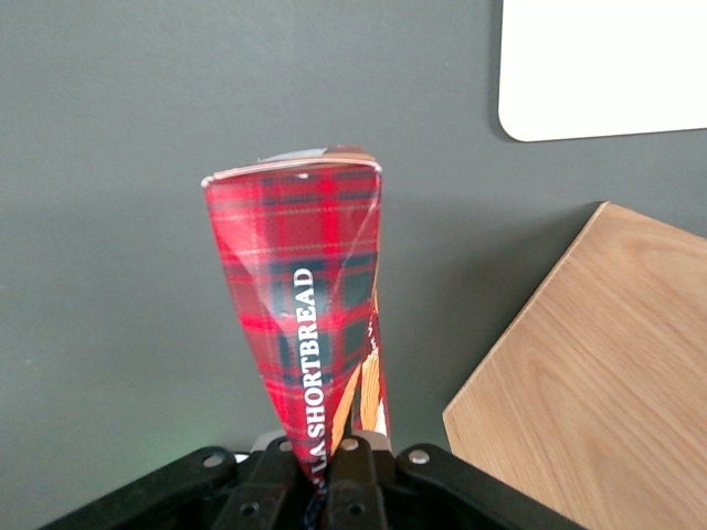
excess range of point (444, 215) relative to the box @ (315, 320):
41 cm
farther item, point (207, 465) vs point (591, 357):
Point (591, 357)
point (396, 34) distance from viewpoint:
43 cm
